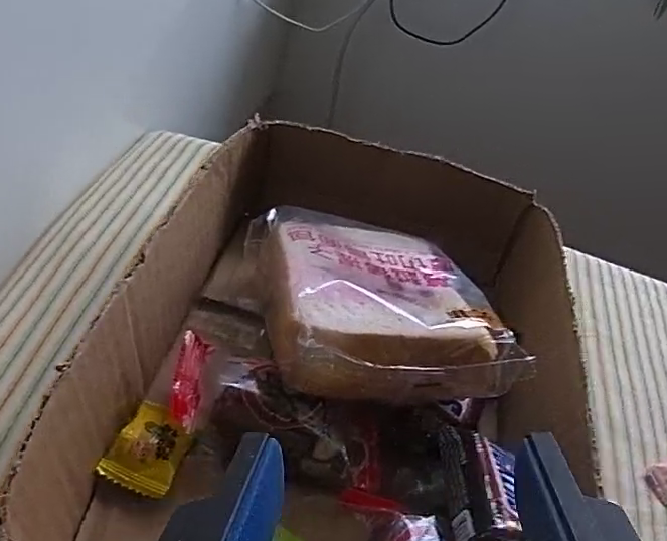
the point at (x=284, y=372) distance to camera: 8.8 inches
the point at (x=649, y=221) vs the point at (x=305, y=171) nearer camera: the point at (x=305, y=171)
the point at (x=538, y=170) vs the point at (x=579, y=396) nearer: the point at (x=579, y=396)
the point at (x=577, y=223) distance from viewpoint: 31.5 inches
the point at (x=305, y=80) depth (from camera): 30.3 inches
